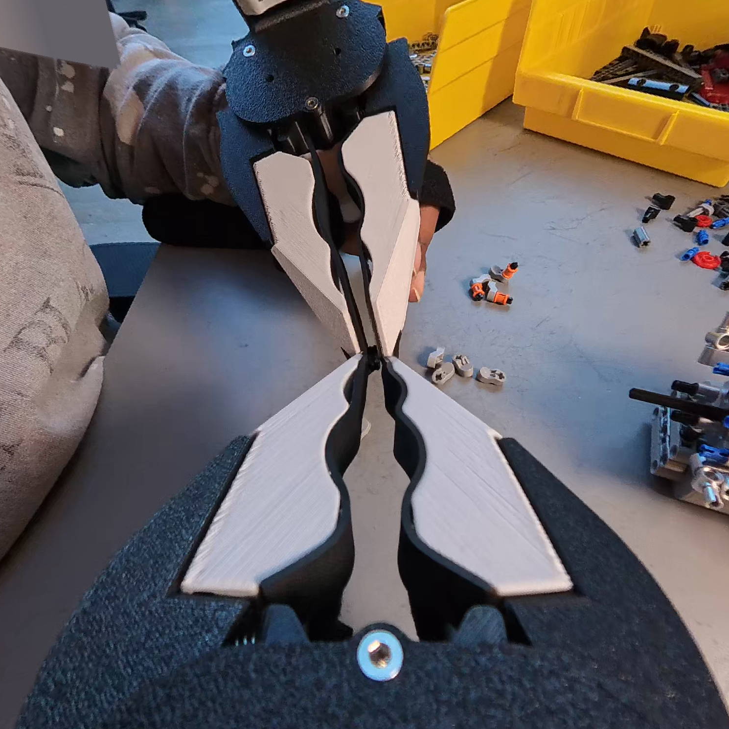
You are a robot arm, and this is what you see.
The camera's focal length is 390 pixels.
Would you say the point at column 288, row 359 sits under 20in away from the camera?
yes
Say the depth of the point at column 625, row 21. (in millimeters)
465
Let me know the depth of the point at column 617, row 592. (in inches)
2.3
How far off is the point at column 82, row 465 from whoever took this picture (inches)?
8.4
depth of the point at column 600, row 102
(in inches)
13.5
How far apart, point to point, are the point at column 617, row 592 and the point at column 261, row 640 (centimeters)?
5.6
